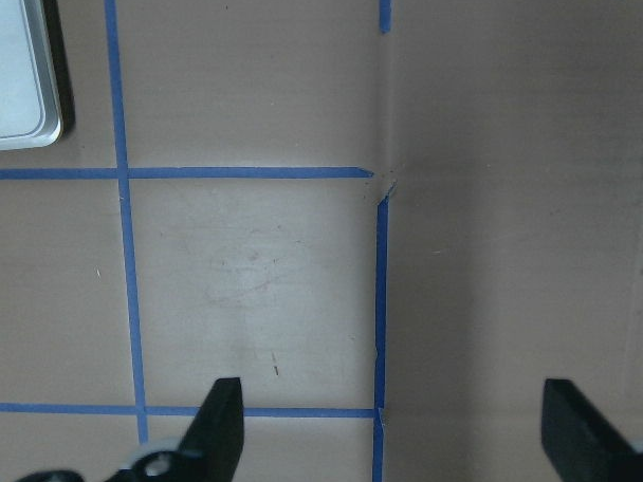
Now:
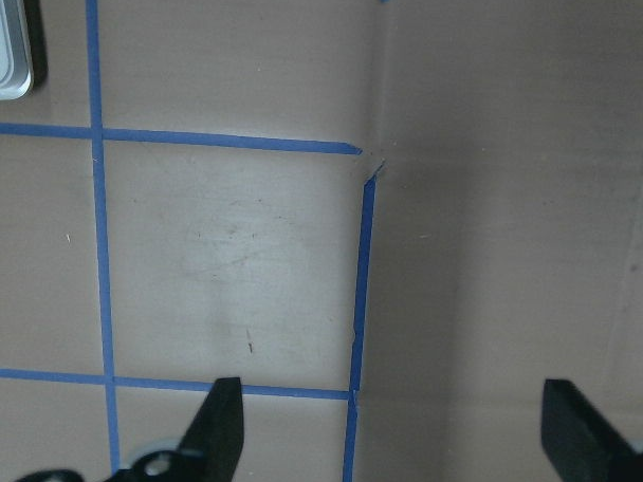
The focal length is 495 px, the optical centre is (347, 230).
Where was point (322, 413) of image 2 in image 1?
[348, 432]
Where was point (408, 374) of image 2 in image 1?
[431, 388]
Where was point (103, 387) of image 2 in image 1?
[134, 417]
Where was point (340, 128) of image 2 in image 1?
[350, 154]
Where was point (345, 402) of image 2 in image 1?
[371, 420]
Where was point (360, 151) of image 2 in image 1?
[371, 174]
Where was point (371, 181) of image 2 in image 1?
[384, 202]
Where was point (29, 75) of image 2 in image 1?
[59, 123]
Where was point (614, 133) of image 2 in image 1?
[613, 142]
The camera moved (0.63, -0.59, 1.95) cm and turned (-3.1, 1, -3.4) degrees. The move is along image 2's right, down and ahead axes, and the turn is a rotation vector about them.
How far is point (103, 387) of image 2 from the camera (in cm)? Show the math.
Match in image 1: (134, 417)
Lens distortion: small
Without the rotation = (134, 417) rotated by (3.1, -1, 3.4) degrees = (118, 375)
Shift in x = 118 − 103 = 15 px
Pixels from centre = 118 − 347 = -229 px
Depth = (focal length × move right − pixels from centre × move ahead) / shift = (495 × 0.63 − (-229) × 1.95) / 15 = (311.85 − (-446.55)) / 15 = 758.4 / 15 = 50.6 cm
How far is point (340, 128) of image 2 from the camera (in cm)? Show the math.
Match in image 1: (350, 154)
Lens distortion: small
Without the rotation = (350, 154) rotated by (3.1, -1, 3.4) degrees = (347, 126)
Shift in x = 347 − 340 = 7 px, too small to triangulate
Depth by eye ≈ 42.6 cm
